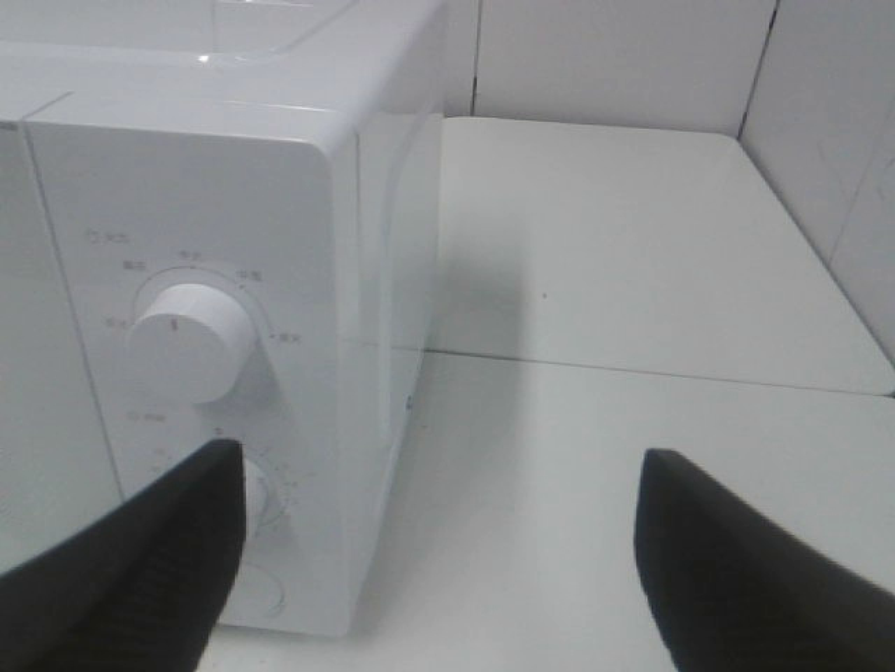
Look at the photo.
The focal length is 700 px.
1. When adding a border on one side to centre the microwave at (218, 164), which side is left without a border, right or left?
Right.
2. Measuring the round button at (190, 343)'s sideways offset from the gripper along the camera's left-to-right axis, is it positive or negative?
Negative.
3. Rotate the picture 90 degrees anticlockwise: which edge, bottom or top, is the round button at (190, 343) now closer to?
Bottom.
